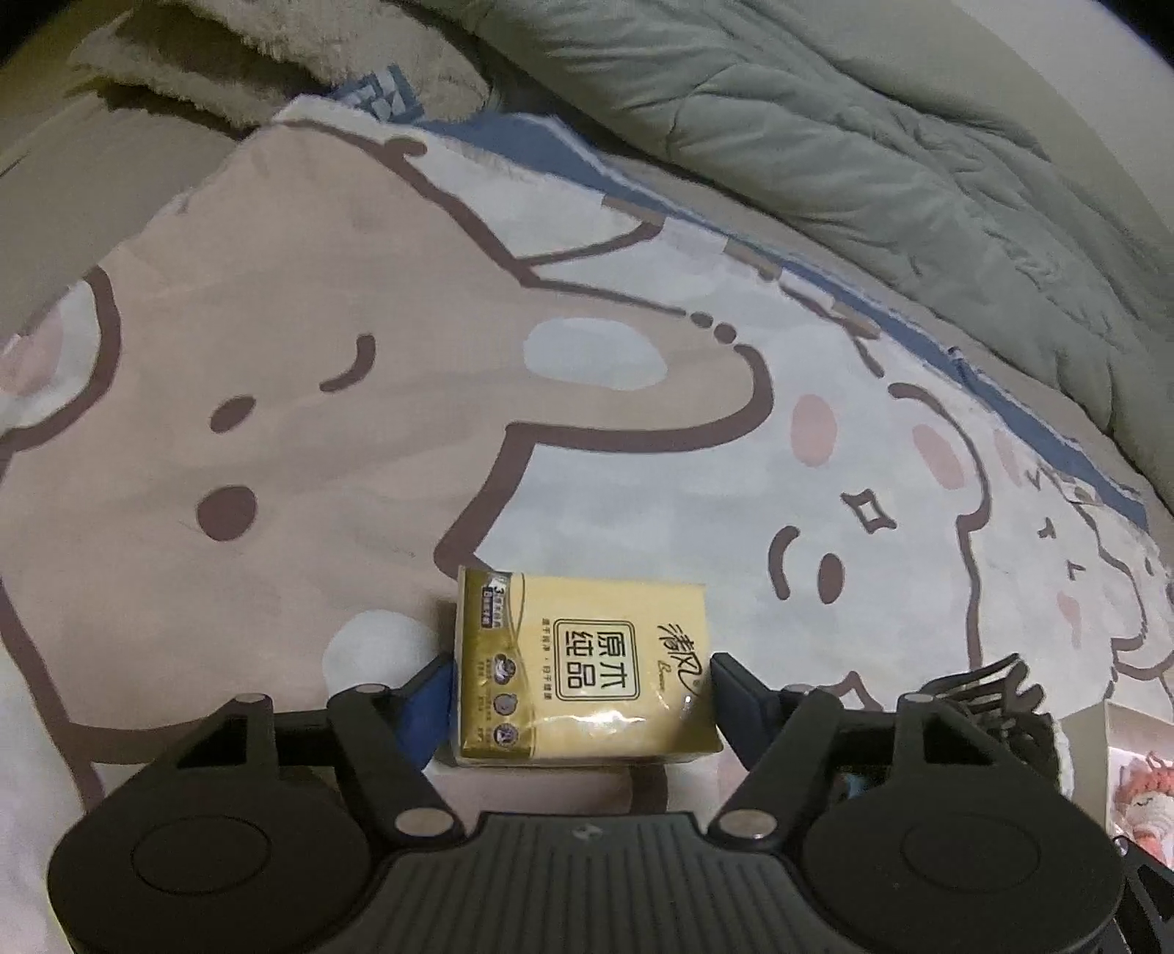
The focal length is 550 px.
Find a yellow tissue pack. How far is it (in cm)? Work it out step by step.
Position in the image: (572, 671)
Edges: (587, 763), (588, 579)
Apparent size = √((588 − 587)² + (763 − 579)²) = 184 px
Real size ≈ 4.8 cm
Depth = focal length × real size / apparent size = 550 × 4.8 / 184 = 14.3 cm
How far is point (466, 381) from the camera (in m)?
0.220
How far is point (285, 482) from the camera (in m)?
0.177
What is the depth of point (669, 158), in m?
0.401
